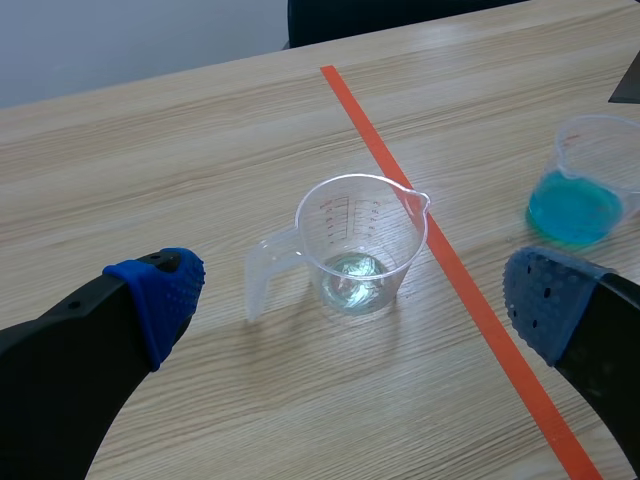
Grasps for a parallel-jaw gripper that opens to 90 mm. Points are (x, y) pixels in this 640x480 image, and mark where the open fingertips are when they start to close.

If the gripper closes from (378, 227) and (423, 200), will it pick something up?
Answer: Yes

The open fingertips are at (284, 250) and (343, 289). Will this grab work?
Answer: No

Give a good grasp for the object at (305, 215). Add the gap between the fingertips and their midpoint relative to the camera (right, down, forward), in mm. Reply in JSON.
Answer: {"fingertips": [[361, 270], [387, 316]], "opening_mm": 41, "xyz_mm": [36, 33, 286]}

